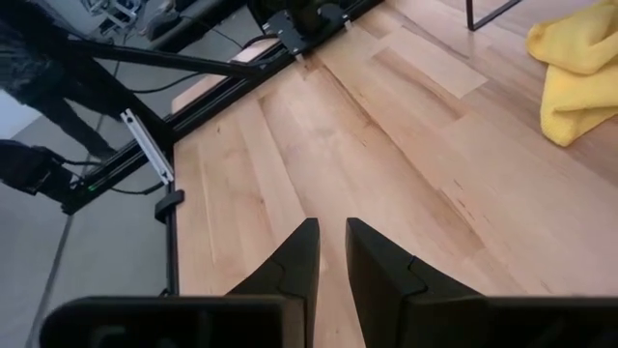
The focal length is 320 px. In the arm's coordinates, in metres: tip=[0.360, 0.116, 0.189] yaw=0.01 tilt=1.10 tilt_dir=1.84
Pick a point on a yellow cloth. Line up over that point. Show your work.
Yellow cloth: pixel (572, 43)
Going straight down, the gripper lands at: (435, 342)
Gap right in the image ≈ 0.193 m
Gap up in the image ≈ 0.240 m
Image right, in the arm's axes = (cos(yaw), sin(yaw)) = (cos(0.01), sin(0.01)) = (1.000, 0.010)
Image up, in the arm's axes = (-sin(yaw), cos(yaw)) = (-0.010, 1.000)
Move = gap right * image right + gap up * image up = 0.193 * (1.000, 0.010) + 0.240 * (-0.010, 1.000) = (0.191, 0.242) m
Goal = tip + move = (0.360, 0.116) + (0.191, 0.242) = (0.551, 0.358) m
Length of the move = sqrt(0.191^2 + 0.242^2) = 0.308 m
Lined up before the move (within 0.02 m)? 0.308 >= 0.02, so no
